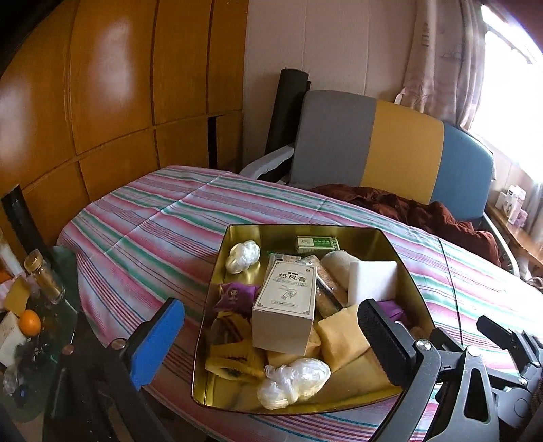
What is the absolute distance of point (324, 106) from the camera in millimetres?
879

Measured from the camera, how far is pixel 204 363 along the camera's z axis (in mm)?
173

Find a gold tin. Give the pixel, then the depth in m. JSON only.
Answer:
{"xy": [410, 283], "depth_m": 0.249}

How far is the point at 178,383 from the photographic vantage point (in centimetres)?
17.9

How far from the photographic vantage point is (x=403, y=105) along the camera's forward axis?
818 millimetres

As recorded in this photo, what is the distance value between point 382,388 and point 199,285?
0.963 feet

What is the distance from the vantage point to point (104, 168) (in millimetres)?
573

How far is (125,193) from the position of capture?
0.546 meters

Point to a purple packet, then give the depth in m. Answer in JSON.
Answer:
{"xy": [236, 298], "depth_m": 0.246}

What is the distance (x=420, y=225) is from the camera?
659 mm

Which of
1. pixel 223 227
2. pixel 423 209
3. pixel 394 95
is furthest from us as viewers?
pixel 394 95

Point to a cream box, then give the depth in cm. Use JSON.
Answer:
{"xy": [285, 299], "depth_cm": 17.8}

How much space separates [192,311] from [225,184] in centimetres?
41.6

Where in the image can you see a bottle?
(42, 275)

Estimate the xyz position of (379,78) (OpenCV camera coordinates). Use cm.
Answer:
(63.0, -91.5, 80.8)

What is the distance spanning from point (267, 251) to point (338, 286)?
142mm

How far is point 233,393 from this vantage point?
178 millimetres

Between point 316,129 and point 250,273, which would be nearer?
point 250,273

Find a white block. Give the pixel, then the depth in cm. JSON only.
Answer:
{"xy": [372, 282], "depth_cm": 25.0}

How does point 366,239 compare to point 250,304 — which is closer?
point 250,304

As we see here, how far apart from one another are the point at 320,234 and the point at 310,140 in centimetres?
79.2

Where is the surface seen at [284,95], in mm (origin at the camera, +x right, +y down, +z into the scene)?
(81, -805, 976)

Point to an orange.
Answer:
(30,323)
